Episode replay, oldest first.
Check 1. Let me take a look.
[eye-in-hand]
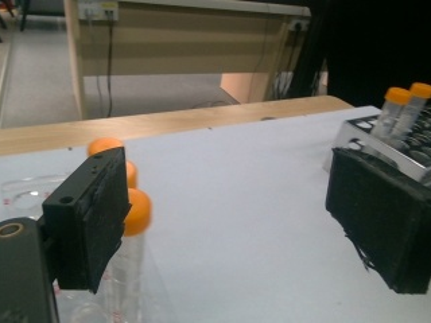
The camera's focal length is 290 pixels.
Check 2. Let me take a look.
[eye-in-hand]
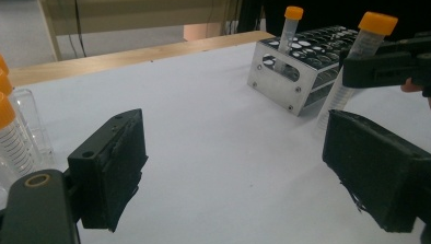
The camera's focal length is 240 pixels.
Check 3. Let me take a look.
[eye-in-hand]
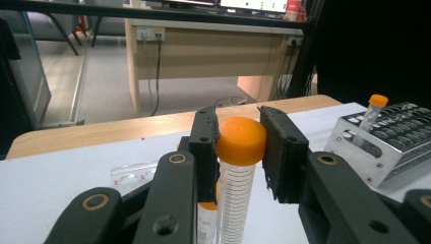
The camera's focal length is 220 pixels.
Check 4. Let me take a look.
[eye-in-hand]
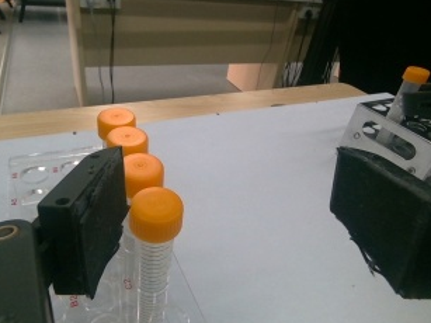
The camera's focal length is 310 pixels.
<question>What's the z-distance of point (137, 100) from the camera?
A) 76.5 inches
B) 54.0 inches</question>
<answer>A</answer>
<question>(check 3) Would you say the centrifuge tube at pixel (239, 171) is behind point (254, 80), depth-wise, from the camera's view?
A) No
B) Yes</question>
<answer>A</answer>
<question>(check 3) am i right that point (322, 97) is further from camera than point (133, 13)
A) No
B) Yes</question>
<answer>A</answer>
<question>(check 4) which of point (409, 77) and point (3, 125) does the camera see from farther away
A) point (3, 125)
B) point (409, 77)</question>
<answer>A</answer>
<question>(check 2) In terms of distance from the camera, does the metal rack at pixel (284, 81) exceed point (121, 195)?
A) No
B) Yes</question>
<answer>B</answer>
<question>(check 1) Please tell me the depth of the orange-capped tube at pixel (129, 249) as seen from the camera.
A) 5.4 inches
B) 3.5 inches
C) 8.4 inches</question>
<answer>A</answer>
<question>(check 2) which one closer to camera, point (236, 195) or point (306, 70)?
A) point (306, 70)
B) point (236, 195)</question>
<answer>B</answer>
